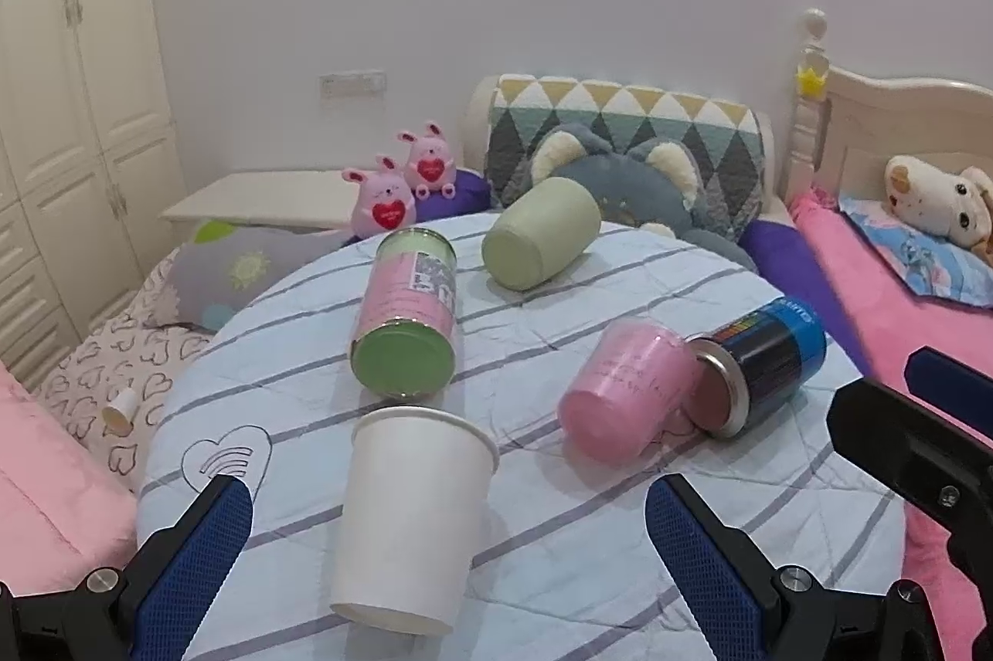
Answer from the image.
Q: Reading this image like a line of English text, which would you reach first, the pink-and-green can @ column 408, row 316 or the pink cup @ column 623, row 401? Return JSON.
A: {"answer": "the pink-and-green can"}
Q: If the robot visits the pink-and-green can @ column 408, row 316 first and then the blue-and-black can @ column 762, row 367, which way does it travel between them, right or left? Return JSON.
A: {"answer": "right"}
Q: Turn the picture a full 360 degrees. Is the white paper cup @ column 408, row 521 now to the right or left of the pink cup @ column 623, row 401? Return JSON.
A: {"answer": "left"}
Q: To list the blue-and-black can @ column 762, row 367 ahead of the green cup @ column 538, row 233 when naming things across the image from one edge to the other, which edge, right or left, do you begin at? Return JSON.
A: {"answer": "right"}
